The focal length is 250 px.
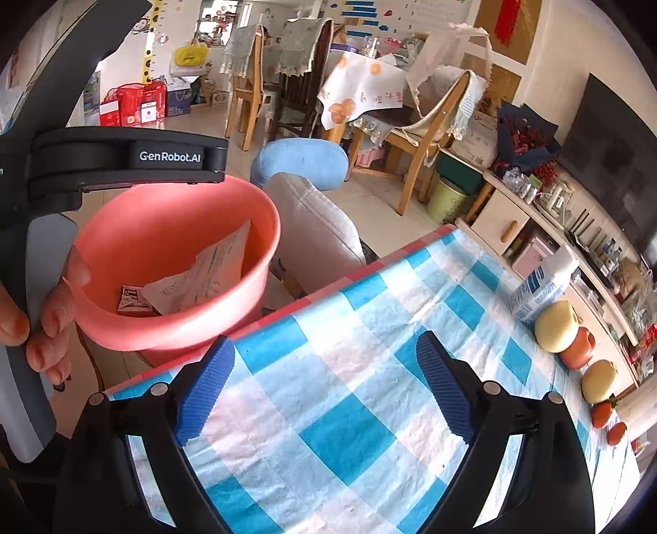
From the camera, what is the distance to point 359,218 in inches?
49.06

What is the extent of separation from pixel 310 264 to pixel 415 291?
14.7cm

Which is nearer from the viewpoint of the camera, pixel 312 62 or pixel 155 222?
pixel 155 222

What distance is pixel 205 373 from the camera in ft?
0.267

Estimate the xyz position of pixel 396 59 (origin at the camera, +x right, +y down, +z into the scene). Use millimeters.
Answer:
(379, -1098, 948)

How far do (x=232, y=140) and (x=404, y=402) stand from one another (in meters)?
1.957

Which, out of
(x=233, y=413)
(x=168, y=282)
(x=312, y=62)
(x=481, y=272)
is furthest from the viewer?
(x=312, y=62)

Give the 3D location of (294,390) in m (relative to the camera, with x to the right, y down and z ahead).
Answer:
(-0.023, 0.092, 0.174)

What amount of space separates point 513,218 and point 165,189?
1420mm

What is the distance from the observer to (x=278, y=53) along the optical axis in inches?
42.84

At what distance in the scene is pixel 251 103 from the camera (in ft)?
4.352

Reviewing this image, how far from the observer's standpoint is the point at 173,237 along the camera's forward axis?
0.284 metres

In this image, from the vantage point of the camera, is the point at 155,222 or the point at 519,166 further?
the point at 519,166

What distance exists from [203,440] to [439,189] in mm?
1570

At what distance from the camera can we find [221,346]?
98mm

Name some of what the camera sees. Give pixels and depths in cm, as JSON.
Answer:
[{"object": "carton", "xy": [537, 292], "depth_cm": 26.2}]

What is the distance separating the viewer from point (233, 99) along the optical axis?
1.477 metres

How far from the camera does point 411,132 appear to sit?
3.617ft
